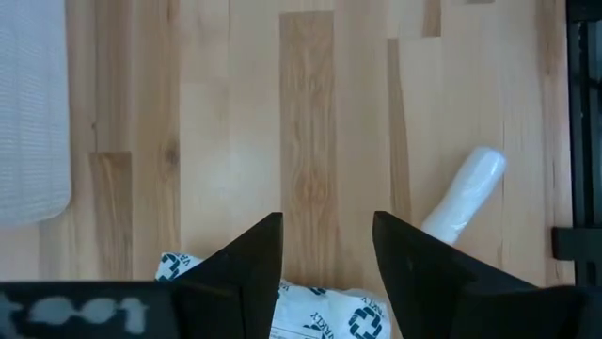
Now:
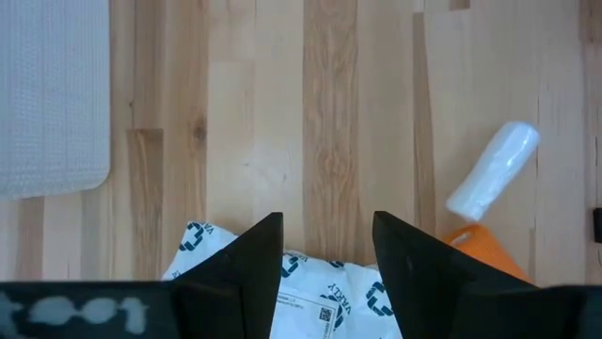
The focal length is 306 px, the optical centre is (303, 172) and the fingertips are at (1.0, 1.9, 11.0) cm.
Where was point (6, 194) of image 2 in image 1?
out of view
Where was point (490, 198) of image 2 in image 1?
[463, 222]
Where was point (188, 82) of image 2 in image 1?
[158, 102]
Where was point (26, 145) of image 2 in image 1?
out of view
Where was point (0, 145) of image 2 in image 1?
out of view
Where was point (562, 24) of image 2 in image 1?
[522, 56]
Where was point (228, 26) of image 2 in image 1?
[200, 44]
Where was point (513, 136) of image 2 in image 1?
[482, 161]
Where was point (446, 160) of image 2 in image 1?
[421, 185]
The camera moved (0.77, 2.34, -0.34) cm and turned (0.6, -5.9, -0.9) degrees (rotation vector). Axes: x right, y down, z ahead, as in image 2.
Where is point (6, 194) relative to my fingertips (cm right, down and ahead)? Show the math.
In image 1: out of view, so can't triangulate
Depth: about 19.8 cm
Right of the camera: about -19.5 cm
Down from the camera: about 1.4 cm
From the fingertips = (right, down, depth) - fingertips = (-19.5, 1.4, 19.8) - (1.0, 1.9, 11.0) = (-20.5, -0.5, 8.8) cm
Between the fingers? no
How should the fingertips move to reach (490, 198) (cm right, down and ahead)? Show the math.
In image 1: (463, 222)
Lens distortion: small
With the camera's turn undone = (463, 222) rotated by (-0.6, 5.9, 0.9) degrees = (505, 231)
Parallax in y = 231 - 198 = 33 px
Pixels from centre = 231 - 172 = 59 px
Depth = (focal length * move down - pixels from centre * move ahead) / parallax = (306 * 2.34 - 59 * (-0.34)) / 33 = (716.04 - (-20.06)) / 33 = 736.1 / 33 = 22.3 cm
Right of the camera: about 13.9 cm
Down from the camera: about 1.9 cm
From the fingertips = (right, down, depth) - fingertips = (13.9, 1.9, 22.3) - (1.0, 1.9, 11.0) = (12.9, 0.0, 11.3) cm
Between the fingers? no
